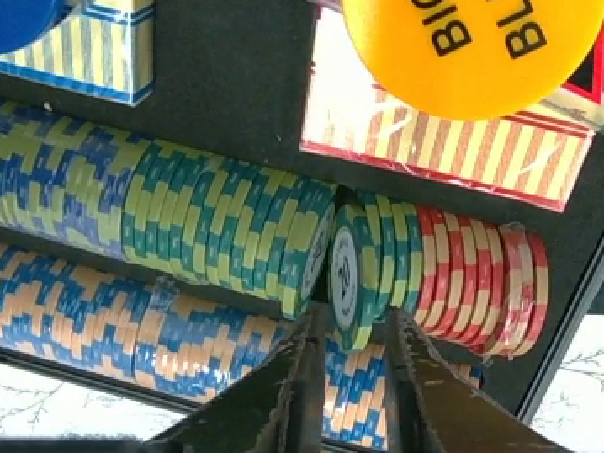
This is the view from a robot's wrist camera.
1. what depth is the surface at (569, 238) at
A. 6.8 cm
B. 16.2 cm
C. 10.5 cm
B. 16.2 cm
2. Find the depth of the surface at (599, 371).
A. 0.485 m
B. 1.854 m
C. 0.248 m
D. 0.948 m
C. 0.248 m
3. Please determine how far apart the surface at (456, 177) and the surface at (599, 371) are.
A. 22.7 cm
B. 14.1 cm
B. 14.1 cm
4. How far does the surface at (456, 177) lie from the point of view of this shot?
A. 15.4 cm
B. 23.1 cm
A. 15.4 cm
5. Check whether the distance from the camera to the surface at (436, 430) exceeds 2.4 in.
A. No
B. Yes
B. Yes
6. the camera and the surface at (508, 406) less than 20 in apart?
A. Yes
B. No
A. Yes
